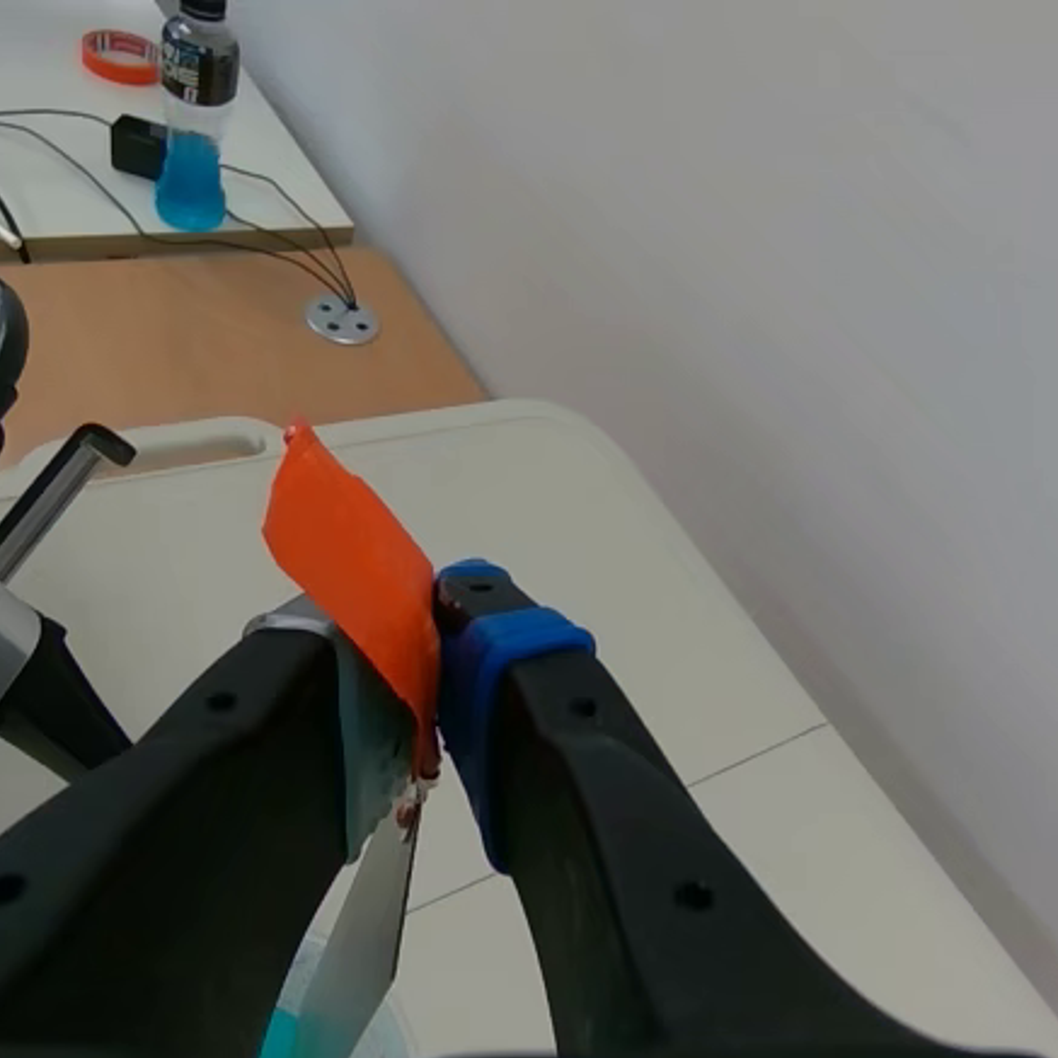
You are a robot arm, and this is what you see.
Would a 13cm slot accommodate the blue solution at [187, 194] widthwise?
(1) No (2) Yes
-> 2
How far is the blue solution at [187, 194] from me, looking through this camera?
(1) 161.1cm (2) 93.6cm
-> 2
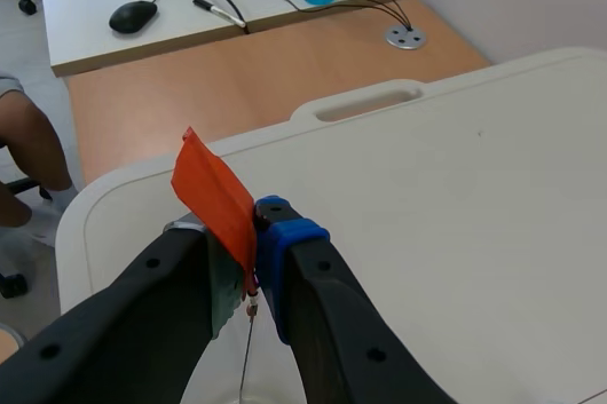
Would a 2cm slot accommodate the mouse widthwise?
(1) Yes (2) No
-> 2
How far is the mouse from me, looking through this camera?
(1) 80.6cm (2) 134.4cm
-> 1
